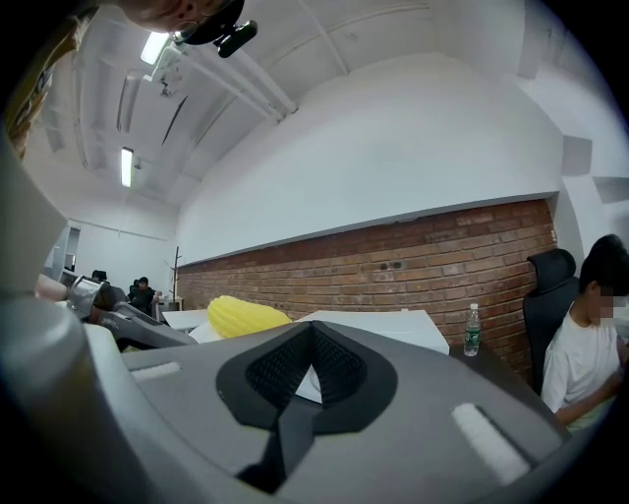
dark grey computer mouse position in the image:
not in frame
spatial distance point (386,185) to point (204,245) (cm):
203.6
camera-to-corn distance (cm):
16.5
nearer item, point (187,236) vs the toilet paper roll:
not in this picture
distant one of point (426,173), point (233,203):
point (233,203)
